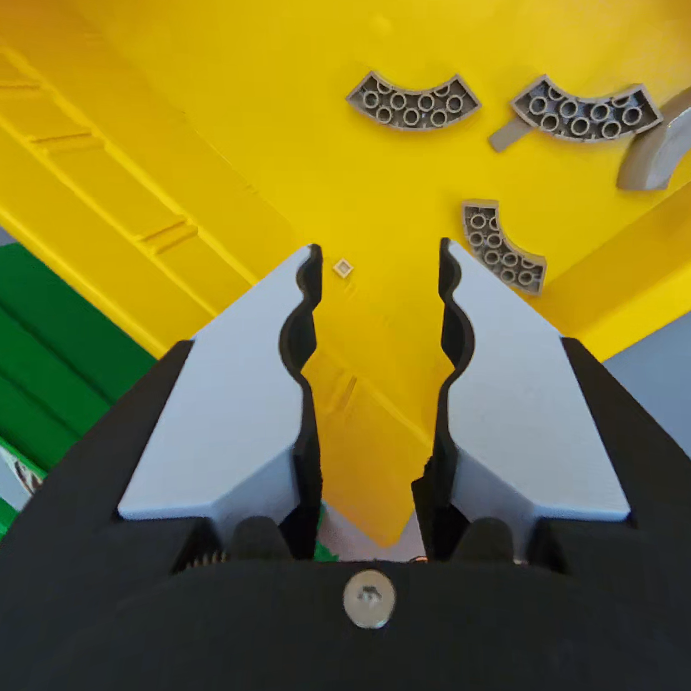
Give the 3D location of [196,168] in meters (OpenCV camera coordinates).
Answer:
(-0.065, -0.082, 0.196)

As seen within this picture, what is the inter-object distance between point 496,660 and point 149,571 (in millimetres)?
42

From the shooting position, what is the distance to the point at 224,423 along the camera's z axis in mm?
80

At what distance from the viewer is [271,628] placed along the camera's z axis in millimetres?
53

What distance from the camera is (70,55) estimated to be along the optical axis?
0.179 m

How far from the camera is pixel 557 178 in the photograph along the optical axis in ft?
0.570

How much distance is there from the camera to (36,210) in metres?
0.143

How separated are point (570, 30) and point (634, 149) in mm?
52

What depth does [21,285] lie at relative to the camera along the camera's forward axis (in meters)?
0.268

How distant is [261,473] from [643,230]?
6.96 inches

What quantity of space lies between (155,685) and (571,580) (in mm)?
45

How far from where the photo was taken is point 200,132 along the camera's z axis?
0.208m

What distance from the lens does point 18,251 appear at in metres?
0.278

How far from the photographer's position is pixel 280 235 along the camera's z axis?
0.213 metres

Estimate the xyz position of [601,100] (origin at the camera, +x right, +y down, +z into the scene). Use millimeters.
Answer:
(96, -93, 148)

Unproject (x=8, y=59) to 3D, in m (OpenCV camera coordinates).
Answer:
(-0.122, -0.106, 0.161)
